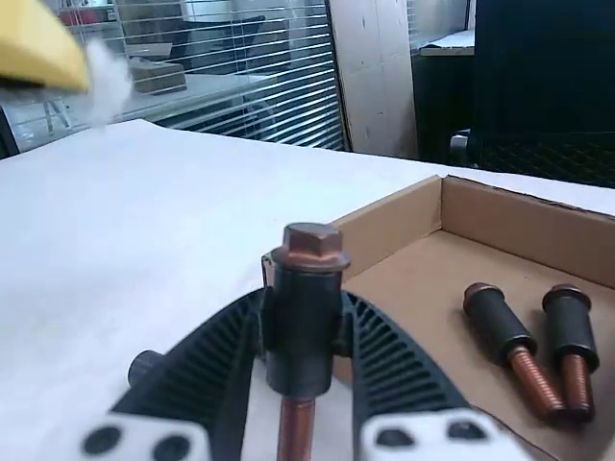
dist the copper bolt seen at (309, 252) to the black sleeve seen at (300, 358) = 0.030 metres.
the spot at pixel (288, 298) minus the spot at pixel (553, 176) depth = -0.577 metres.
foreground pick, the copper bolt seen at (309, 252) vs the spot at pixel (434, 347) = The copper bolt seen at (309, 252).
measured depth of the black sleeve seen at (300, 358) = 0.118 metres.
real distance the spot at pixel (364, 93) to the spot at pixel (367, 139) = 0.120 metres.
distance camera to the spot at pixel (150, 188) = 0.433 metres.
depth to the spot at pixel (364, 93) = 1.135 metres.
